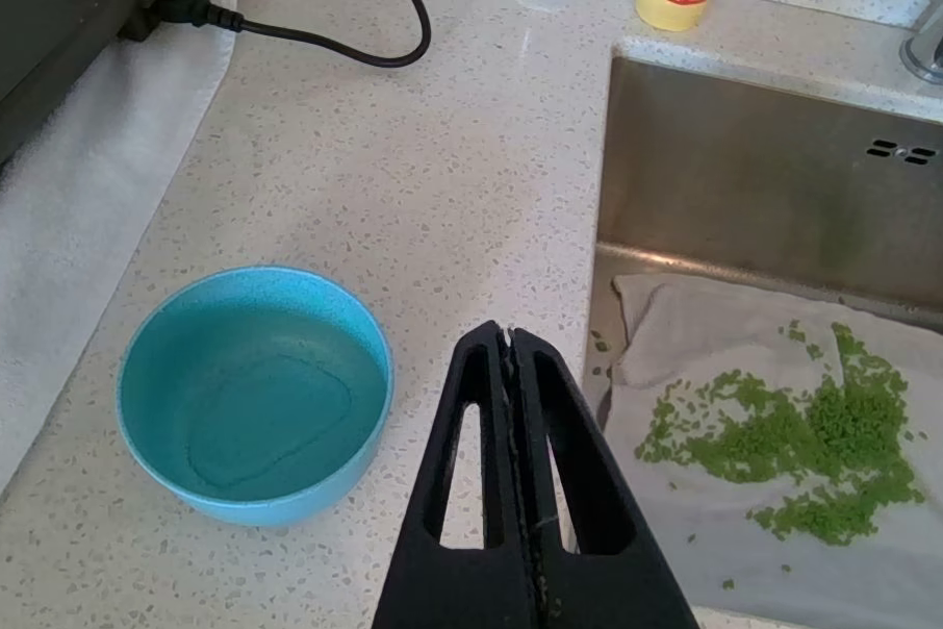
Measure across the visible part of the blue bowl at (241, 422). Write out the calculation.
Physical size ≈ 11.0 cm
Endpoints: (207, 513), (300, 270)
Size in pixels = √((300 - 207)² + (513 - 270)²) = 260 px
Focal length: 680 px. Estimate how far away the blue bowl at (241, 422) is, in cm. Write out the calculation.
Depth = focal length × physical size / size in pixels = 680 × 11.0 / 260 = 28.8 cm
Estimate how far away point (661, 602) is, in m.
0.072
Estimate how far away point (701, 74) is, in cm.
50.5
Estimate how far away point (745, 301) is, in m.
0.638
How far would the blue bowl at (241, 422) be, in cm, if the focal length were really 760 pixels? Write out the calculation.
Depth = focal length × physical size / size in pixels = 760 × 11.0 / 260 = 32.2 cm
